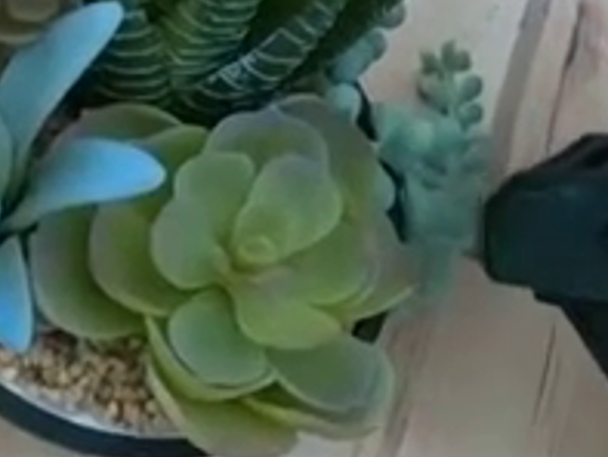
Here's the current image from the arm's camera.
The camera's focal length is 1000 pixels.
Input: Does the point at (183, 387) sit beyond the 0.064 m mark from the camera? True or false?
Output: true
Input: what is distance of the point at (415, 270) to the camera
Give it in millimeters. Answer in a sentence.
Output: The camera sees the point at (415, 270) at a depth of 195 mm.
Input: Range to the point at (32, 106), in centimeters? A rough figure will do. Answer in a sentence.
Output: In this image, the depth of the point at (32, 106) is roughly 14 cm.
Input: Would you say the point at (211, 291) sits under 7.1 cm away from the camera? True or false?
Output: false
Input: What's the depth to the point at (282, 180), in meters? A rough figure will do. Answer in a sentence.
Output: The point at (282, 180) sits 0.17 m from the camera.
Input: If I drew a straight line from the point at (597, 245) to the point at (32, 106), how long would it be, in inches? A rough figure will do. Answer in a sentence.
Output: The straight-line distance between the point at (597, 245) and the point at (32, 106) is 4 in.
